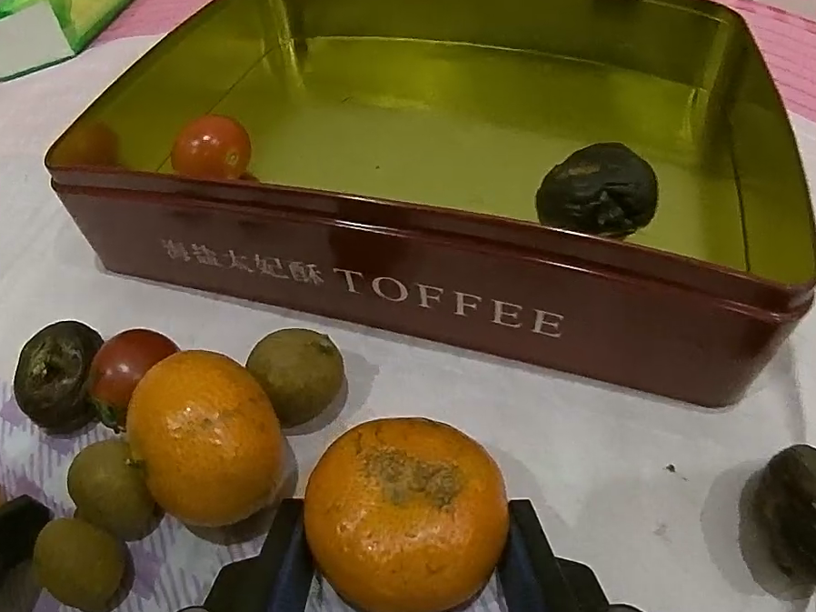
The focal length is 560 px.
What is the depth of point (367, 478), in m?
0.10
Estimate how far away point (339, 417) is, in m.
0.15
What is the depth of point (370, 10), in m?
0.24
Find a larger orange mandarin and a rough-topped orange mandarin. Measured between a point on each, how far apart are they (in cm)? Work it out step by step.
Larger orange mandarin: pixel (204, 436), depth ~ 11.0 cm
Rough-topped orange mandarin: pixel (406, 516), depth ~ 9.8 cm
Gap in the image plane ~ 4.4 cm
Depth gap = 11.0 - 9.8 = 1.2 cm
Total distance = sqrt(gap in the image plane**2 + depth gap**2) = sqrt(4.4**2 + 1.2**2) = 4.6 cm
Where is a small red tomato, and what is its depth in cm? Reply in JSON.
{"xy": [211, 145], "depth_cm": 18.2}
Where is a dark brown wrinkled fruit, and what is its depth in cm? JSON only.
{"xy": [52, 377], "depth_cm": 14.3}
